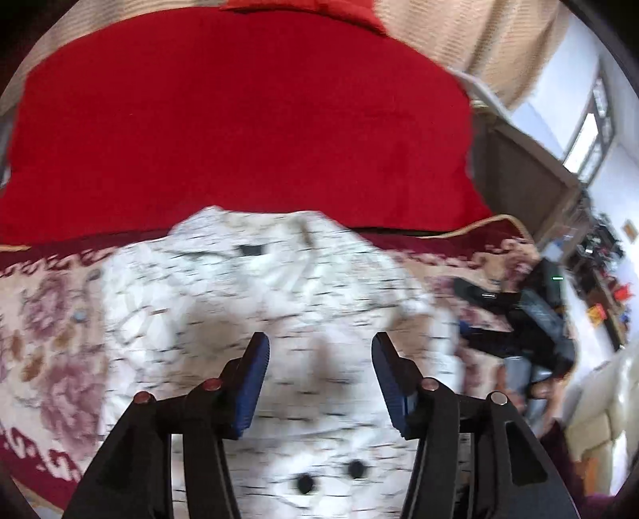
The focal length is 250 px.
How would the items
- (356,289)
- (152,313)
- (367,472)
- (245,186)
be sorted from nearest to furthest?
(367,472)
(152,313)
(356,289)
(245,186)

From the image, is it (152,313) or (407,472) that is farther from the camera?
(152,313)

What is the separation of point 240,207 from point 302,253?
0.161 meters

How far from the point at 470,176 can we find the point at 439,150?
0.243m

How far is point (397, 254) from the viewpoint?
456 mm

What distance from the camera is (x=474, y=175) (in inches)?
28.80

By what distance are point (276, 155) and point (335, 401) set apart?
416 mm

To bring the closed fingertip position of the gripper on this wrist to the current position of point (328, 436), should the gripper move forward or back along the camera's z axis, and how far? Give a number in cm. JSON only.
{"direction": "forward", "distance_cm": 7.3}

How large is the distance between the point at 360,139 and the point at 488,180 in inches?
27.05

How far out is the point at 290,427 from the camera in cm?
20.4

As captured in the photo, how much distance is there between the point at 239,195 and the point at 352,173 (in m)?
0.234

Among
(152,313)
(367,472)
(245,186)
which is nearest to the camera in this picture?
(367,472)

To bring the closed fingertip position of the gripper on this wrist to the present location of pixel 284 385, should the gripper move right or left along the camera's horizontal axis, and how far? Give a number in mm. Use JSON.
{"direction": "left", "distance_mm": 37}

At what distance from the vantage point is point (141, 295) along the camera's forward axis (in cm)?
24.2

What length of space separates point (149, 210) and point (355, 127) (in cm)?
44.0

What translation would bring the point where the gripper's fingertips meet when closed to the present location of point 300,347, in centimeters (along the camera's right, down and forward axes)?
(-2.2, 4.9, 12.9)

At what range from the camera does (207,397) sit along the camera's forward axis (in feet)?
0.239

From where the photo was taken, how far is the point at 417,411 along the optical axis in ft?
0.239

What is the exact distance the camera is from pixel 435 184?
56.3cm

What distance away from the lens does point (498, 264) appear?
50.4 cm

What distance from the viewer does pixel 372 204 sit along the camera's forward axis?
20.02 inches

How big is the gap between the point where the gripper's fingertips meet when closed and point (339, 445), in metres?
0.156

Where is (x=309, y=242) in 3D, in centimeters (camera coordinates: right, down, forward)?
(-1.7, -4.2, 37.2)

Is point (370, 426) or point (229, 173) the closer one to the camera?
point (370, 426)

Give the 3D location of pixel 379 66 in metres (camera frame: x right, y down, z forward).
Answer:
(0.139, -0.486, 0.419)

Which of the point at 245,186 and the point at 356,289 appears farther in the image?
the point at 245,186

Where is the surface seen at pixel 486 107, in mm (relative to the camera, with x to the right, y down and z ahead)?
(686, -675, 669)
